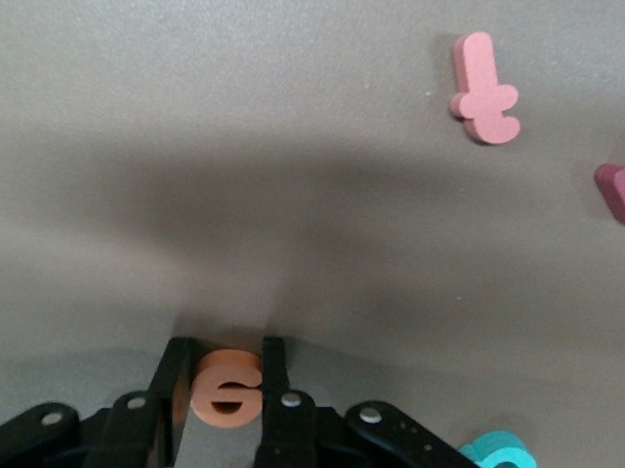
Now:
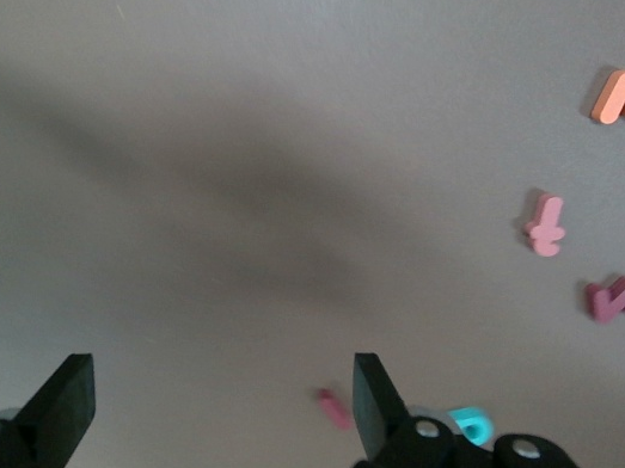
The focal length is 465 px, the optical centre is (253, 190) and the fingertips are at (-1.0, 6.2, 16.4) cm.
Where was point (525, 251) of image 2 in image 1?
[468, 144]
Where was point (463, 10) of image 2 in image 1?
out of view
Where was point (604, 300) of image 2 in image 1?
out of view
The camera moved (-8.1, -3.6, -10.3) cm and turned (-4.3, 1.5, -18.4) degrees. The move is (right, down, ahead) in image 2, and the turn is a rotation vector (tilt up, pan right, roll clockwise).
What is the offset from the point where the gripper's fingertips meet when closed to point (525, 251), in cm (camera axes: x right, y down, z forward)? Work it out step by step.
In image 1: (468, 144)
Lens distortion: small
With the camera's turn undone = (468, 144) rotated by (4.3, -1.5, 18.4) degrees = (464, 178)
Parallax in y = 178 - 251 = -73 px
Pixels from centre = 178 - 190 = -12 px
Depth = (focal length * move down - pixels from centre * move ahead) / parallax = (465 * (-3.6) - (-12) * (-10.3)) / (-73) = (-1674 - 123.6) / (-73) = -1797.6 / (-73) = 24.6 cm
Right of the camera ≈ 14.6 cm
Down from the camera ≈ 3.3 cm
Offset = (right, down, depth) - fingertips = (14.6, 3.3, 24.6) - (-1.0, 6.2, 16.4) = (15.6, -2.9, 8.2) cm
If I closed now, would that point be between the fingertips? no
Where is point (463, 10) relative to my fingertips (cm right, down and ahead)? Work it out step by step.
In image 1: out of view, so can't triangulate
Estimated depth ≈ 21.1 cm
Right of the camera ≈ 9.6 cm
Down from the camera ≈ -8.3 cm
Offset = (right, down, depth) - fingertips = (9.6, -8.3, 21.1) - (-1.0, 6.2, 16.4) = (10.6, -14.5, 4.7) cm
If I closed now, would that point be between the fingertips? no
